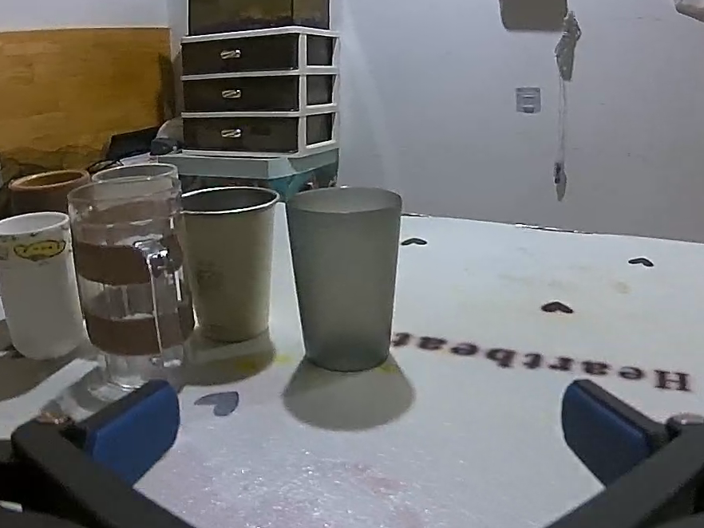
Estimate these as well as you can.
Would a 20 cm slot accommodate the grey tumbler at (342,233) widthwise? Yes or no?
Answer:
Yes.
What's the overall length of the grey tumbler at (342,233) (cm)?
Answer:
12.4
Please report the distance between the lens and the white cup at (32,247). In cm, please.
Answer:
35.4
